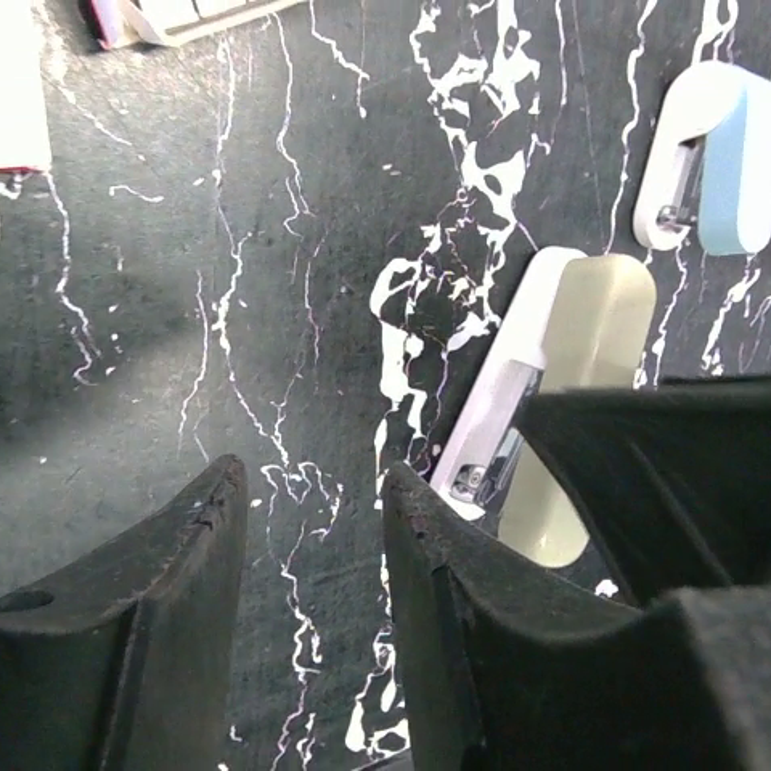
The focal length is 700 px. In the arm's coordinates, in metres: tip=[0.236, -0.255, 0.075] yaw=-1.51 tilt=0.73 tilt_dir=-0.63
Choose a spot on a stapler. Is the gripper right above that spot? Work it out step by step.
Stapler: at (720, 121)
Spot straight below the gripper: (204, 389)
Error right in the image ≈ 0.183 m
Error up in the image ≈ 0.077 m
Image right, in the arm's axes = (cos(yaw), sin(yaw)) = (cos(-1.51), sin(-1.51)) = (0.061, -0.998)
Image up, in the arm's axes = (-sin(yaw), cos(yaw)) = (0.998, 0.061)
Move = error right · image right + error up · image up = 0.183 · (0.061, -0.998) + 0.077 · (0.998, 0.061) = (0.088, -0.178) m
Target = tip + move = (0.236, -0.255) + (0.088, -0.178) = (0.324, -0.433) m
Distance to move = √(0.088² + (-0.178)²) = 0.199 m
Lined up (within 0.02 m)? 0.199 ≥ 0.02, so no
